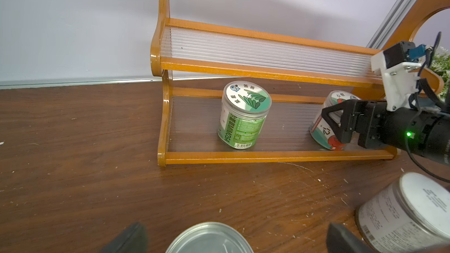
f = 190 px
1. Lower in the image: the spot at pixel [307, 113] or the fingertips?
the fingertips
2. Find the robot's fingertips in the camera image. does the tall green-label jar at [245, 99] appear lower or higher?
higher
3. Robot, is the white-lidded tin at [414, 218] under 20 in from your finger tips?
yep
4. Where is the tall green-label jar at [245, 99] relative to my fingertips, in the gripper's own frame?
right 0.8 in; down 1.0 in; forward 8.8 in
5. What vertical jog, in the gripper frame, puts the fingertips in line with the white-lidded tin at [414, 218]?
down 4.6 in
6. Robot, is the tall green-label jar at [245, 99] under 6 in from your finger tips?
nope
